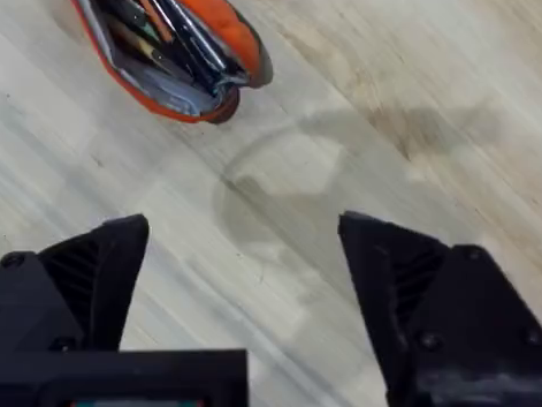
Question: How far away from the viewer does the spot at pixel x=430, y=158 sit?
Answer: 395 millimetres.

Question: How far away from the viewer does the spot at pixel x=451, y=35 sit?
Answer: 371 millimetres.

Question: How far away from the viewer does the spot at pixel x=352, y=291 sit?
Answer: 429 millimetres.

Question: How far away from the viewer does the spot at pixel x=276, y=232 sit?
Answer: 419 millimetres.

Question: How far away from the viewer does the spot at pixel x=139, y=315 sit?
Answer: 449 millimetres.

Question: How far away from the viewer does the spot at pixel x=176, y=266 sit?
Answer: 434 millimetres.

